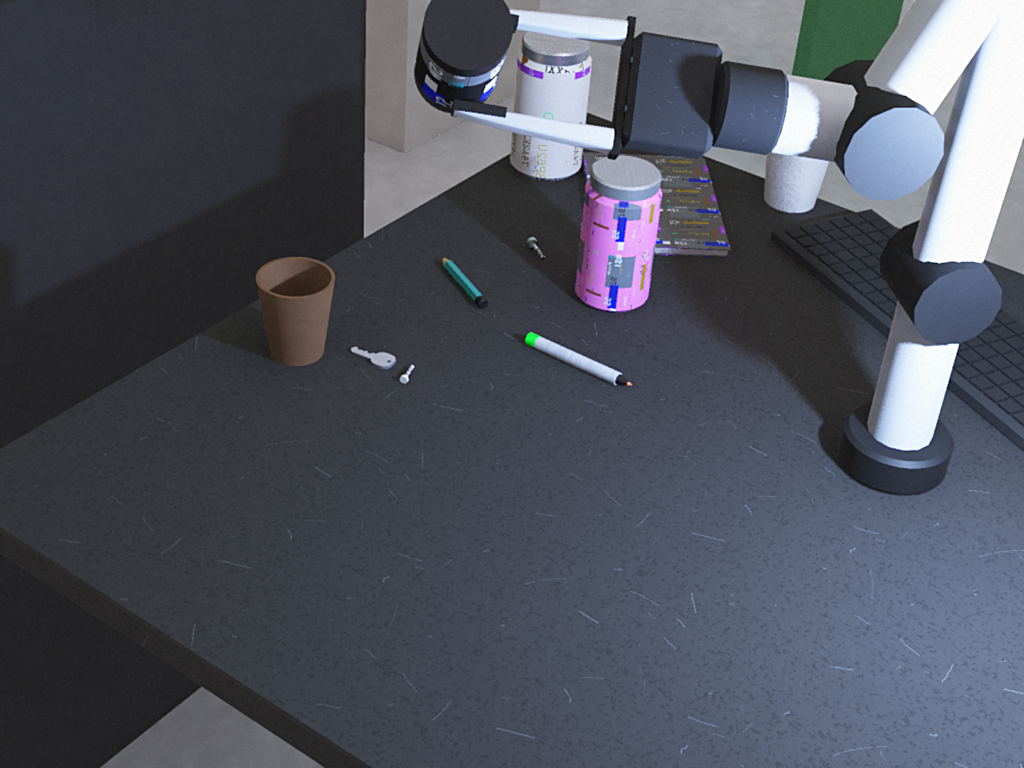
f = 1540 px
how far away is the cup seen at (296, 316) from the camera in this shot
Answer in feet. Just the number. 4.4
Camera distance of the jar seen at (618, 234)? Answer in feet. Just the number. 4.6
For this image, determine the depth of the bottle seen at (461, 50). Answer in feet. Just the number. 3.1
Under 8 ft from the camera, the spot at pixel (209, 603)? Yes
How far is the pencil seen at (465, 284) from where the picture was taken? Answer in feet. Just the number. 4.9
